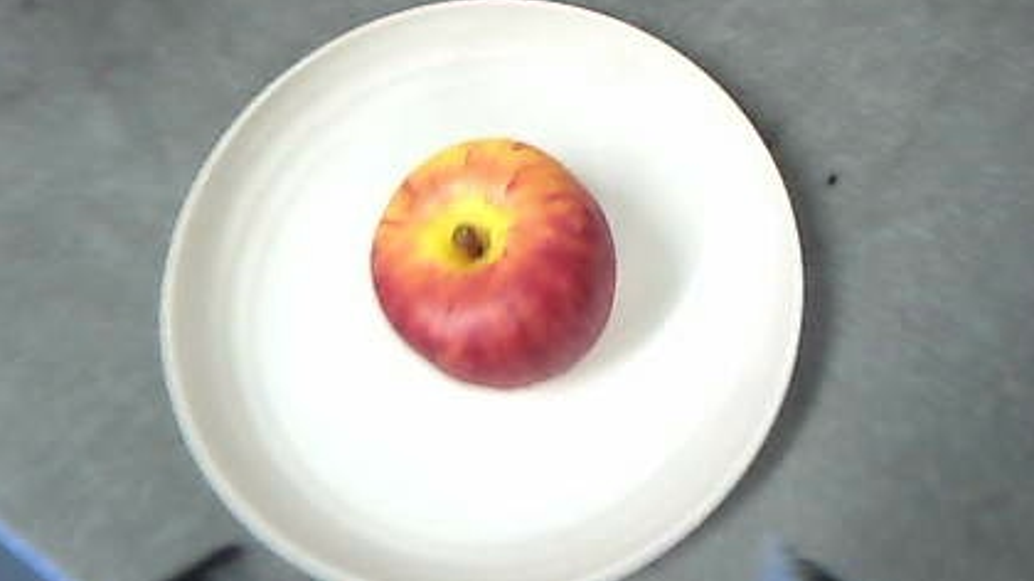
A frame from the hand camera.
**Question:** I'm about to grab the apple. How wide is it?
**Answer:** About 0.072 m

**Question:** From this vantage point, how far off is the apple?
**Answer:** About 0.305 m

